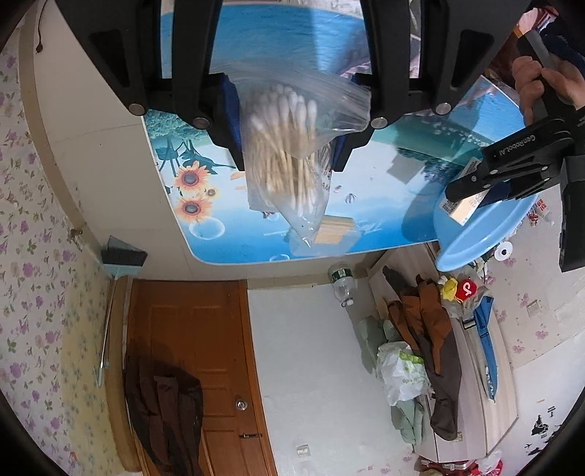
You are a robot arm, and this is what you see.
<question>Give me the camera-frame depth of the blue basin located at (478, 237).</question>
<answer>35.5 cm.</answer>
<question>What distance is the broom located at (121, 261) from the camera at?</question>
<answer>102.7 cm.</answer>
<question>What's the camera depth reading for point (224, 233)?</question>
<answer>30.4 cm.</answer>
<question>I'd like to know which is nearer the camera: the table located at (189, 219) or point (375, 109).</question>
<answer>Point (375, 109).</answer>
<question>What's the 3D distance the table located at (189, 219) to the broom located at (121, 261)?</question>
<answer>116.9 cm.</answer>
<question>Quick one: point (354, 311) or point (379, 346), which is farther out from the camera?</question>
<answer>Point (354, 311).</answer>
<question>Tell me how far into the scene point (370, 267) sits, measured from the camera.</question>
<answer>180.5 cm.</answer>
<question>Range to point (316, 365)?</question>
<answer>127.9 cm.</answer>
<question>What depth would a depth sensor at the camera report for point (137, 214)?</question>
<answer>92.9 cm.</answer>
